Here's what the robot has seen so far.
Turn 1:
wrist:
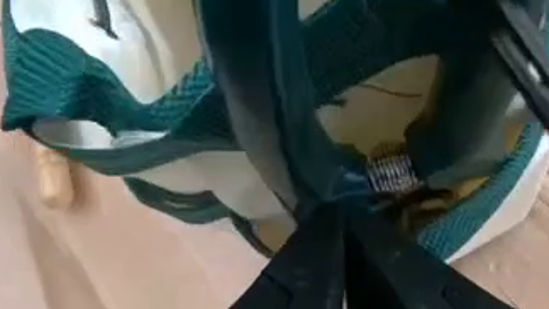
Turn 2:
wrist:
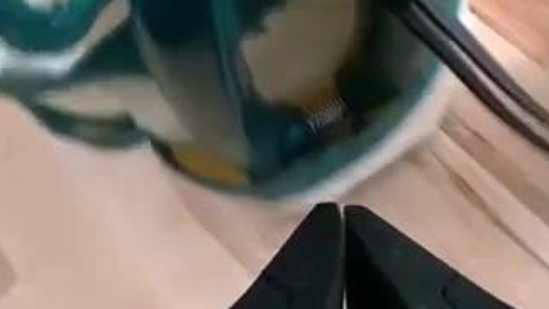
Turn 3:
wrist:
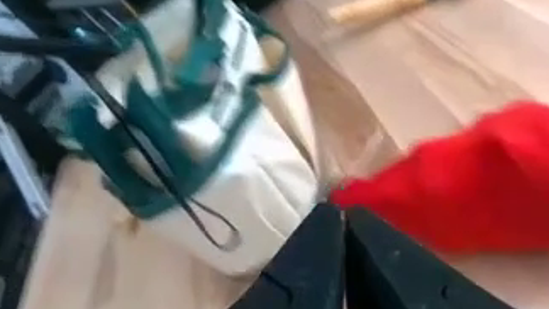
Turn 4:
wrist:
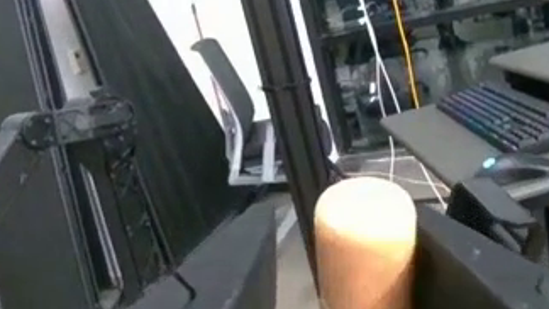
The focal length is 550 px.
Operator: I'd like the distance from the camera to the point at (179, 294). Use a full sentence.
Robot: Judging by eye, the point at (179, 294) is 7.0cm from the camera.
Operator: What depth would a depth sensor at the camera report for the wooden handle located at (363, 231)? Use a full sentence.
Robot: Looking through the camera, the wooden handle located at (363, 231) is about 9.1cm away.
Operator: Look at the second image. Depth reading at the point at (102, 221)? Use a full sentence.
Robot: The z-distance from the camera to the point at (102, 221) is 25.6cm.
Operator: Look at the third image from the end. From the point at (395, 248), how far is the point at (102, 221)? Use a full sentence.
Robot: The distance separating the point at (395, 248) and the point at (102, 221) is roughly 20.0cm.
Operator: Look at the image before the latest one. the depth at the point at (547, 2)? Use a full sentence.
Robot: The camera sees the point at (547, 2) at a depth of 38.6cm.
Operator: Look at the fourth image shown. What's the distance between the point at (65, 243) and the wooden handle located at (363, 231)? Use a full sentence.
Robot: The distance from the point at (65, 243) to the wooden handle located at (363, 231) is 283.3cm.
